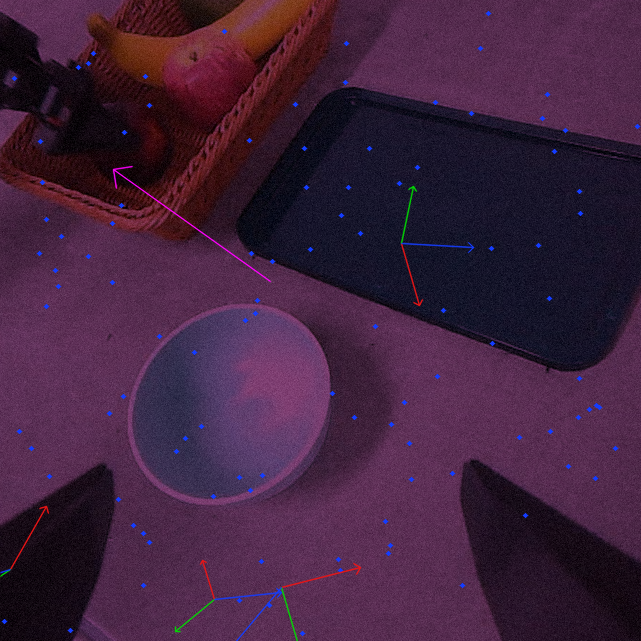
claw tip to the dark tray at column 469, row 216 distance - 34.4 cm
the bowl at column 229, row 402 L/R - left
